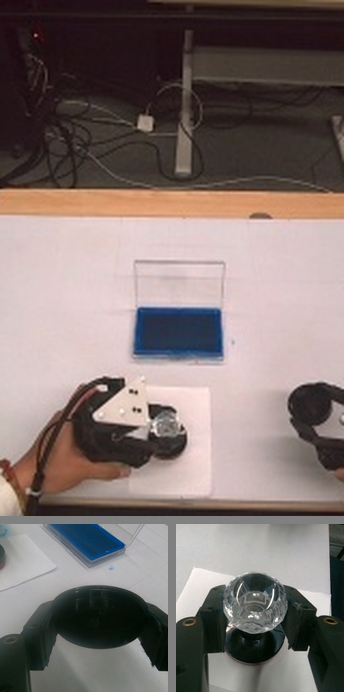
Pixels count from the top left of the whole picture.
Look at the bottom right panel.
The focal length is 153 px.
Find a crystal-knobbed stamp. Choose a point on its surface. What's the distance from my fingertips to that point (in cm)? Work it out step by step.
Where the fingertips would meet: at (251, 601), depth ≈ 10.8 cm
Crystal-knobbed stamp: at (255, 606), depth ≈ 8.0 cm
Forward = object depth - fingertip depth = 8.0 - 10.8 = -2.8 cm
Right of the fingertips ≈ 0.1 cm
Down from the fingertips ≈ 0.4 cm
Total distance = √(forward² + right² + down²) = √((-2.8)² + 0.1² + 0.4²) = 2.8 cm
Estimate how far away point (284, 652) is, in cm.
13.0
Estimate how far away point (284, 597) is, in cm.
8.4
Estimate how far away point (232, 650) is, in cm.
10.5
